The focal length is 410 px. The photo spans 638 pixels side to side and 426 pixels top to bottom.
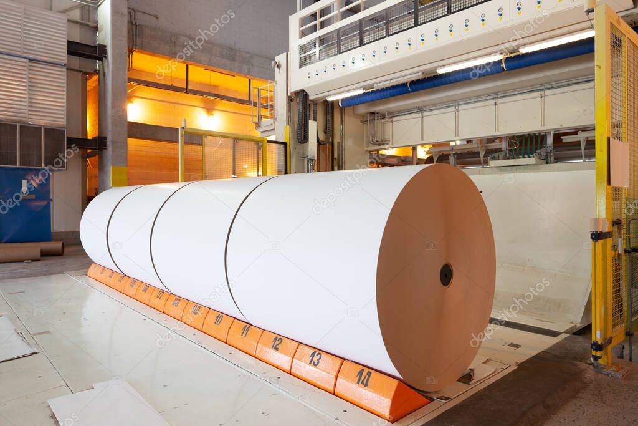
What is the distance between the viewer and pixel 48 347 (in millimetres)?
2963

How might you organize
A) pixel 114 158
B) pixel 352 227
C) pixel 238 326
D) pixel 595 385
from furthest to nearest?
1. pixel 114 158
2. pixel 238 326
3. pixel 595 385
4. pixel 352 227

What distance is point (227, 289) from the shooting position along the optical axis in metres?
2.85

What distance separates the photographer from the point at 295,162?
6.87 m

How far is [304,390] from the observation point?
231 cm

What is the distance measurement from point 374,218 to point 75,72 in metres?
10.9

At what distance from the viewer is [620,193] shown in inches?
117

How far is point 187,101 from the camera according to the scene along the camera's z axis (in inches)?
589

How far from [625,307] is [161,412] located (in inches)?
132

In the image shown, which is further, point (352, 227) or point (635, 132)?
point (635, 132)

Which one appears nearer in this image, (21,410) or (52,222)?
(21,410)

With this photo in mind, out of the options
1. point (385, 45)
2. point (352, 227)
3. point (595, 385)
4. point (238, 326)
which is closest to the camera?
point (352, 227)

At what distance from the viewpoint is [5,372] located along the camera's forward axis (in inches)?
99.6

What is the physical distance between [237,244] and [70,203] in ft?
30.2

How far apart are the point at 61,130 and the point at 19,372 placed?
7.82 meters

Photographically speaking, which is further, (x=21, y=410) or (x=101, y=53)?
(x=101, y=53)

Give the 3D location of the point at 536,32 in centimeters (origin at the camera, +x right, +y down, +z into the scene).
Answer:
(216, -180, 409)

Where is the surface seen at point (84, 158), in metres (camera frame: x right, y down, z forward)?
(-5.89, -1.38, 10.32)

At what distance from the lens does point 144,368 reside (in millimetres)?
2584

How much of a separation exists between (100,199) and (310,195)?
3883 mm

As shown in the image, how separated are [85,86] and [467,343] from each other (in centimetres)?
1126

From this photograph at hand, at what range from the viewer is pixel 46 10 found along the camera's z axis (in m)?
8.82

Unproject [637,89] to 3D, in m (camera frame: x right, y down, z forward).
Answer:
(2.47, -0.96, 3.20)
